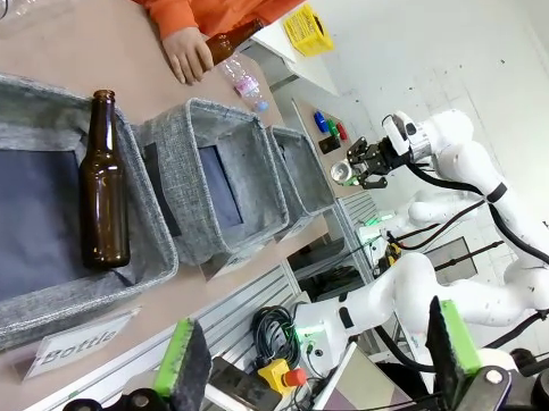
Input: What's the z-distance of the spot at (10, 131) from the camera? In cm, please. Tell me briefly.
Output: Maybe 38.3 cm.
Input: If you measured straight from the spot at (545, 204) to the spot at (246, 342) with a ruler, what would you get? In cm, please. Tell me briefly.
Output: Roughly 327.0 cm in a straight line.
Input: How far off is the spot at (300, 161) from whoever took this picture? In cm, please. Tell me briefly.
Output: Somewhere near 114.2 cm.
Input: Is it the spot at (545, 204) or the spot at (246, 342) that's closer to the camera? Tell me briefly.
Output: The spot at (246, 342) is closest.
Input: From where the camera is, is the spot at (323, 362) the more distant one compared to the spot at (126, 170)?
Output: Yes
Input: Let me know the depth of the spot at (132, 151). In cm, please. Tell me briefly.
Output: The depth is 47.3 cm.
